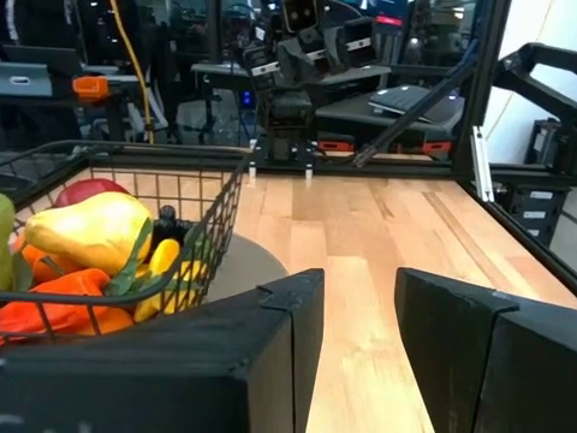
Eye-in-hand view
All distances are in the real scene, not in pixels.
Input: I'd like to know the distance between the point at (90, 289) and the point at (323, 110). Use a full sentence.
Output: Between the point at (90, 289) and the point at (323, 110), the distance is 34.0 inches.
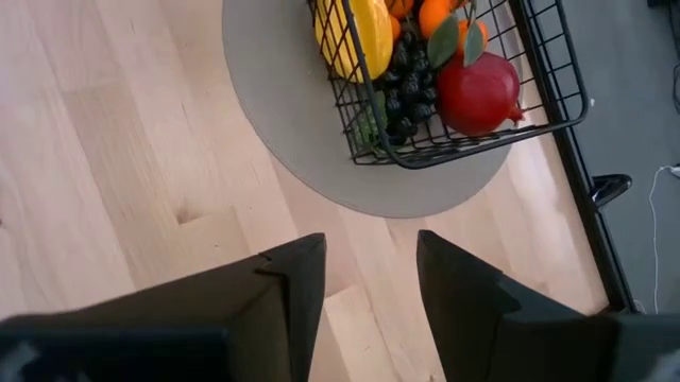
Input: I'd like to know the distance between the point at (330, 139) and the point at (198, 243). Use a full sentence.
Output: Between the point at (330, 139) and the point at (198, 243), the distance is 6.3 inches.
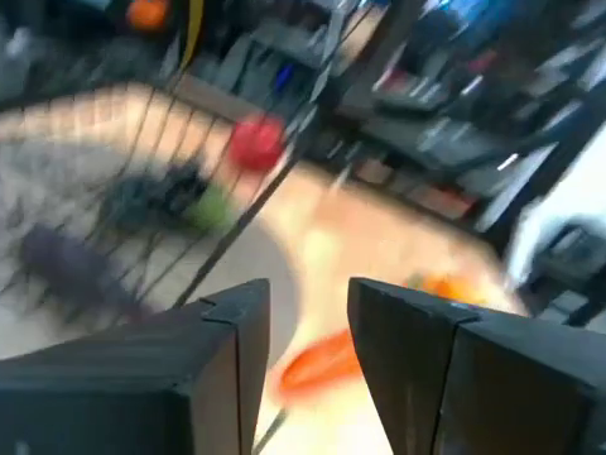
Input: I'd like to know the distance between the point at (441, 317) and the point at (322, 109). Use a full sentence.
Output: Between the point at (441, 317) and the point at (322, 109), the distance is 27.2 inches.
